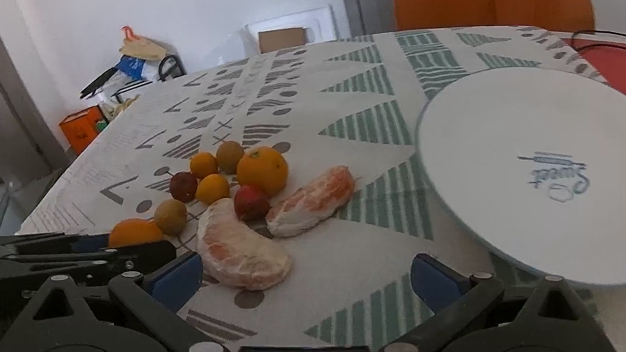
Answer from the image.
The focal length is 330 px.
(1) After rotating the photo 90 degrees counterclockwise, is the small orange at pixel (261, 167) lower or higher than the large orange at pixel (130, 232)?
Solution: higher
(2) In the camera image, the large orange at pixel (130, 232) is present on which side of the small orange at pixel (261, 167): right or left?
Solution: left
